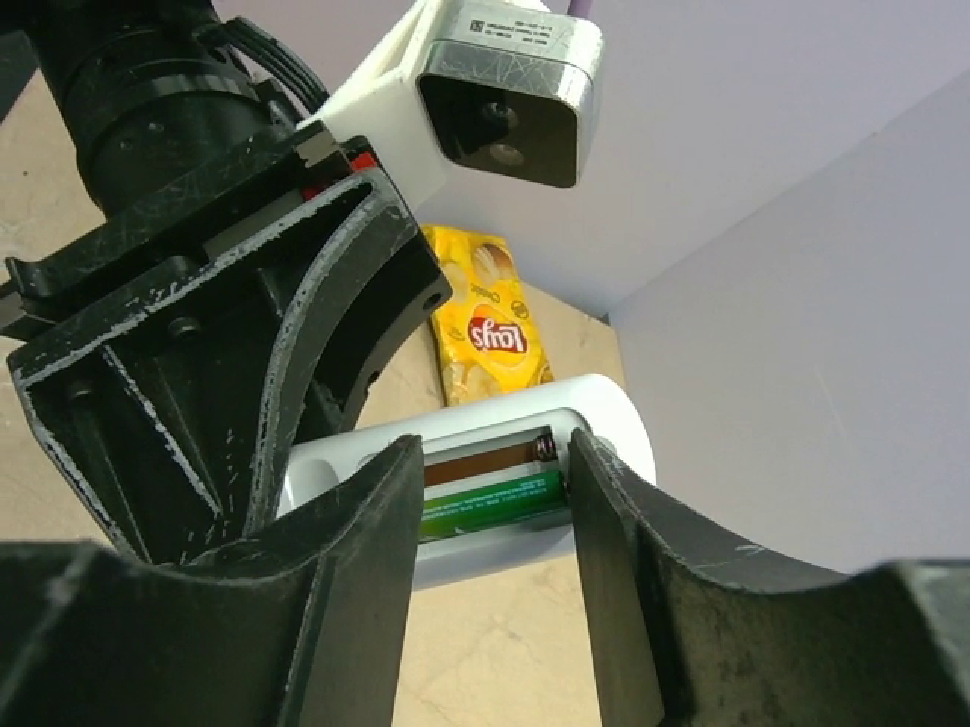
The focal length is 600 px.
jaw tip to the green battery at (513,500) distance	1.6 centimeters
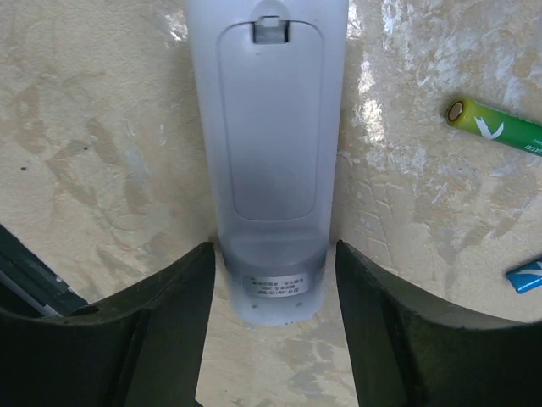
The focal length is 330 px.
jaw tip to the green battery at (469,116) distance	9.0 centimeters
